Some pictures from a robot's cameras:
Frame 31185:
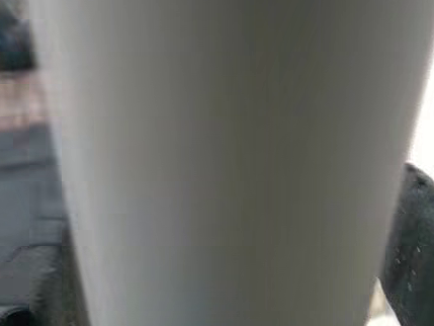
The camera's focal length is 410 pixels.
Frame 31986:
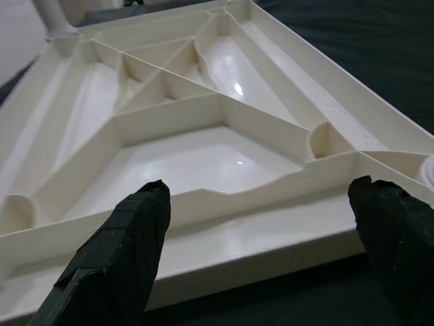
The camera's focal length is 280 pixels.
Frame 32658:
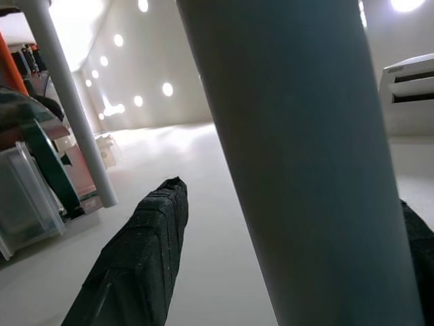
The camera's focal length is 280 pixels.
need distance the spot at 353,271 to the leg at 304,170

2.6 cm

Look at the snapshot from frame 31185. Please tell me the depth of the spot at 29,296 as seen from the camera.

5.9 cm

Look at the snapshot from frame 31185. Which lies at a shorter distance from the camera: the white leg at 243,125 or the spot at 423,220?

the white leg at 243,125

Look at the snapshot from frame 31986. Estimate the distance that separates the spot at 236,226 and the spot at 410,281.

8.0 cm

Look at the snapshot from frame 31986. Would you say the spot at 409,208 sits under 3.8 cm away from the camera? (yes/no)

no

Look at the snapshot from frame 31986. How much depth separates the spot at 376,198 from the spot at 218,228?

5.6 cm

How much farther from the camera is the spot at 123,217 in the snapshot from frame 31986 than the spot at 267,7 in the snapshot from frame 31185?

3.6 cm

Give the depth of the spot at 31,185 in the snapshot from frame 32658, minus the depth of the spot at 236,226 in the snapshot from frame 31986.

59.4 cm

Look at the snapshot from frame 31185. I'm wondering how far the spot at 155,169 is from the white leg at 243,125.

1.2 cm

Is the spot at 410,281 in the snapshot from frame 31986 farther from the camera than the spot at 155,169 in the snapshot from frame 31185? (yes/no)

yes

